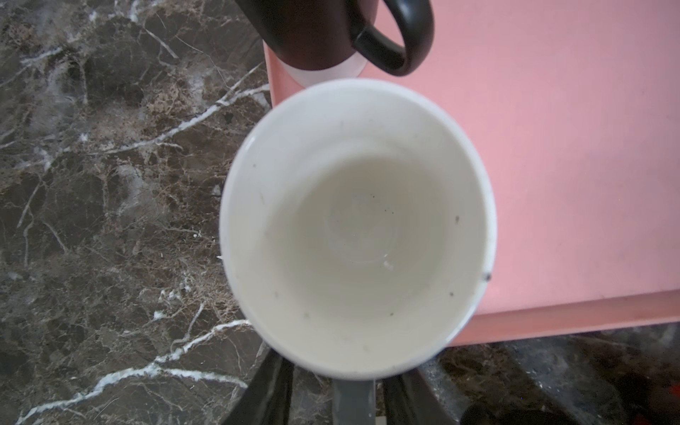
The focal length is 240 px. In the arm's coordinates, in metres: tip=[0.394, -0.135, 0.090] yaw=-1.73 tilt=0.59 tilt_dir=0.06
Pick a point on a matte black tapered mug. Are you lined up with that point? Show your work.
Matte black tapered mug: at (319, 34)
Spot straight below the gripper: (337, 346)
Error right in the image ≈ -0.009 m
Error up in the image ≈ 0.132 m
Image right, in the arm's axes = (cos(yaw), sin(yaw)) = (cos(-1.73), sin(-1.73)) = (-0.159, -0.987)
Image up, in the arm's axes = (-sin(yaw), cos(yaw)) = (0.987, -0.159)
Move = error right × image right + error up × image up = -0.009 × (-0.159, -0.987) + 0.132 × (0.987, -0.159) = (0.132, -0.012) m
New position = tip + move = (0.394, -0.135) + (0.132, -0.012) = (0.526, -0.147) m
Length of the move = √(0.132² + (-0.012)²) = 0.133 m
Lined up (within 0.02 m)? 0.133 ≥ 0.02, so no
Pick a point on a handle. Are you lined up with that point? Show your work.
Handle: at (397, 59)
Spot straight below the gripper: (337, 346)
Error right in the image ≈ 0.028 m
Error up in the image ≈ 0.126 m
Image right, in the arm's axes = (cos(yaw), sin(yaw)) = (cos(-1.73), sin(-1.73)) = (-0.159, -0.987)
Image up, in the arm's axes = (-sin(yaw), cos(yaw)) = (0.987, -0.159)
Move = error right × image right + error up × image up = 0.028 × (-0.159, -0.987) + 0.126 × (0.987, -0.159) = (0.120, -0.048) m
New position = tip + move = (0.394, -0.135) + (0.120, -0.048) = (0.514, -0.183) m
Length of the move = √(0.120² + (-0.048)²) = 0.129 m
Lined up (within 0.02 m)? 0.129 ≥ 0.02, so no
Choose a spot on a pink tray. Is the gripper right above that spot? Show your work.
Pink tray: at (556, 78)
Spot straight below the gripper: (337, 346)
Error right in the image ≈ 0.137 m
Error up in the image ≈ 0.138 m
Image right, in the arm's axes = (cos(yaw), sin(yaw)) = (cos(-1.73), sin(-1.73)) = (-0.159, -0.987)
Image up, in the arm's axes = (-sin(yaw), cos(yaw)) = (0.987, -0.159)
Move = error right × image right + error up × image up = 0.137 × (-0.159, -0.987) + 0.138 × (0.987, -0.159) = (0.114, -0.157) m
New position = tip + move = (0.394, -0.135) + (0.114, -0.157) = (0.508, -0.292) m
Length of the move = √(0.114² + (-0.157)²) = 0.194 m
Lined up (within 0.02 m)? 0.194 ≥ 0.02, so no
